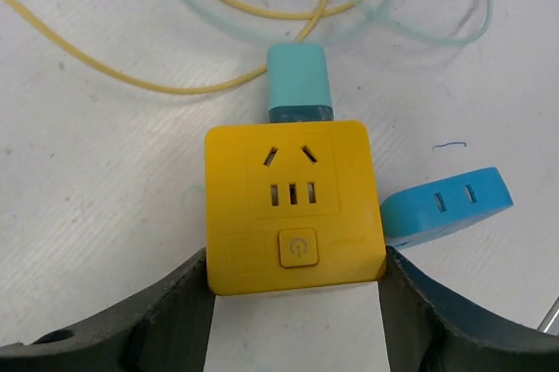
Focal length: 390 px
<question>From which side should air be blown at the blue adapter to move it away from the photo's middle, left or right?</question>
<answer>Left.</answer>
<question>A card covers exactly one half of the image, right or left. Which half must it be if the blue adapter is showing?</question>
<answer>Left.</answer>
